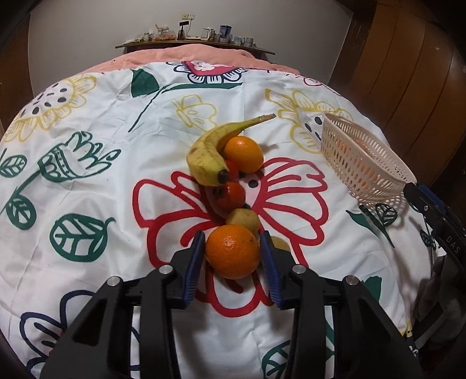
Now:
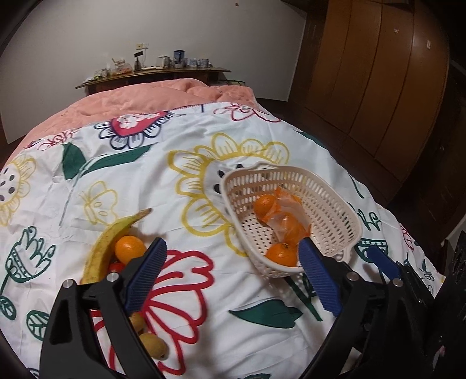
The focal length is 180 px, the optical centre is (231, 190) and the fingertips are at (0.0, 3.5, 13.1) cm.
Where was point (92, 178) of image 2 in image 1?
[180, 93]
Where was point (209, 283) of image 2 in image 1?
[324, 188]
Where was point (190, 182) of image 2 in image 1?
[288, 114]
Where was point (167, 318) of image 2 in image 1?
[285, 220]
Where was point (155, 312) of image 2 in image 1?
[271, 215]
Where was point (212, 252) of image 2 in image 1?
[319, 165]
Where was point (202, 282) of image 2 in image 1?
[317, 186]
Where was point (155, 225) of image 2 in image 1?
[263, 137]
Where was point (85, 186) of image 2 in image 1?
[172, 98]
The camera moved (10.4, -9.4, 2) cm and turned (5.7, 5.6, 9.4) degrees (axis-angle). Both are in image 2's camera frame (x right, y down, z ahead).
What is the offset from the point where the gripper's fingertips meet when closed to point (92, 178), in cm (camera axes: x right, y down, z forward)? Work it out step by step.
In image 1: (180, 93)
Lens distortion: too large to triangulate
Depth ~ 23.0 cm
Right of the camera ~ -23.0 cm
Down from the camera ~ -2.0 cm
From the fingertips = (right, down, depth) - fingertips = (-23.0, -2.0, 23.0) - (0.0, 3.5, 13.1) = (-23.0, -5.5, 9.9) cm
Between the fingers? no
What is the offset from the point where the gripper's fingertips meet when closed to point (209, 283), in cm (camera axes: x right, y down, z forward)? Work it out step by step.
In image 1: (324, 188)
Lens distortion: too large to triangulate
Depth ~ 16.3 cm
Right of the camera ~ -2.2 cm
Down from the camera ~ 9.4 cm
From the fingertips = (right, down, depth) - fingertips = (-2.2, 9.4, 16.3) - (0.0, 3.5, 13.1) = (-2.2, 5.9, 3.2) cm
Between the fingers? no
